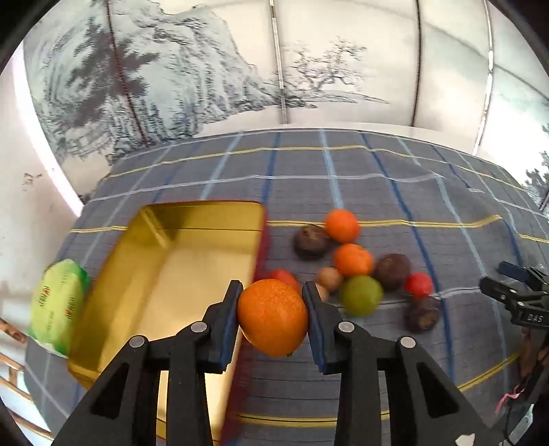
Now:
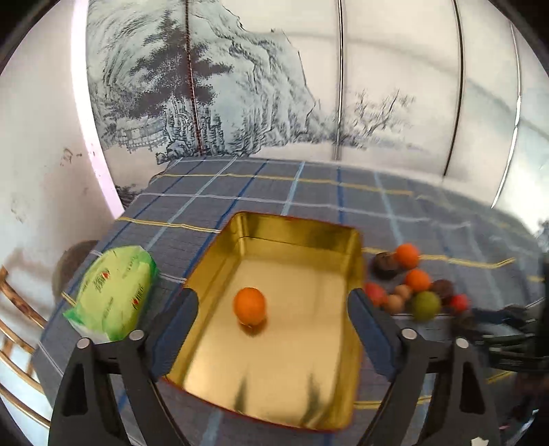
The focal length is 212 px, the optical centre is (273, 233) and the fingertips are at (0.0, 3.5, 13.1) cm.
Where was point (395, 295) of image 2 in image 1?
[315, 282]
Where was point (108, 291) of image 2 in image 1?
[49, 306]
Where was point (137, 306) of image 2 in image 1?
[71, 315]
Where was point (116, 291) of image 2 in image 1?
[54, 305]
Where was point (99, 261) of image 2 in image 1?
[42, 280]
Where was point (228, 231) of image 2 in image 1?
[138, 227]
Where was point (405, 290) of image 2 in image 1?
[329, 275]
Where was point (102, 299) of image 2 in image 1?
[45, 315]
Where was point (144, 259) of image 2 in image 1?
[73, 270]
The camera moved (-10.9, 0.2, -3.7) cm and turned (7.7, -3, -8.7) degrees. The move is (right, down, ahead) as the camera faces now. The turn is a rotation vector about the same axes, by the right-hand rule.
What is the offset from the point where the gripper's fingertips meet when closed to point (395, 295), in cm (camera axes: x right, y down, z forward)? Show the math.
Match in image 1: (315, 282)
Lens distortion: too large to triangulate
Depth by eye: about 21.8 cm
Right of the camera: about 14.7 cm
Down from the camera: about 7.5 cm
Offset = (right, down, depth) - fingertips = (14.7, 7.5, 21.8) - (0.0, 3.5, 13.1) = (14.7, 4.0, 8.7) cm
Would closing now pinch that exact spot? no
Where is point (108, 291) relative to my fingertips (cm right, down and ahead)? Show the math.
Match in image 1: (49, 306)
Lens distortion: too large to triangulate
Depth by eye: about 18.6 cm
Right of the camera: about -19.4 cm
Down from the camera: about 6.8 cm
Offset = (right, down, depth) - fingertips = (-19.4, 6.8, 18.6) - (0.0, 3.5, 13.1) = (-19.4, 3.3, 5.5) cm
Would closing now pinch that exact spot? no
